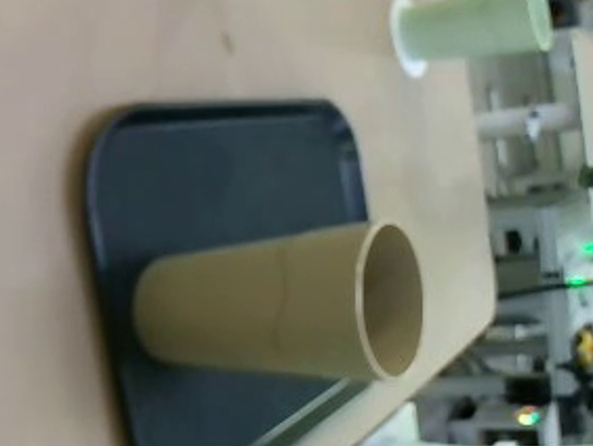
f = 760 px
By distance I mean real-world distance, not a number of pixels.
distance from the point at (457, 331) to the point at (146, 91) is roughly 57.5cm
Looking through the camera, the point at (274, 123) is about 60.6cm away.
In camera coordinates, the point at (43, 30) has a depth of 41.1cm.
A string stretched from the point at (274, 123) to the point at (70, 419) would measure 29.5cm.
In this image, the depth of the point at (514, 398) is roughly 270.1cm.
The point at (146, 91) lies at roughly 48.4cm from the camera.
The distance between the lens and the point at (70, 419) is 40.5cm.
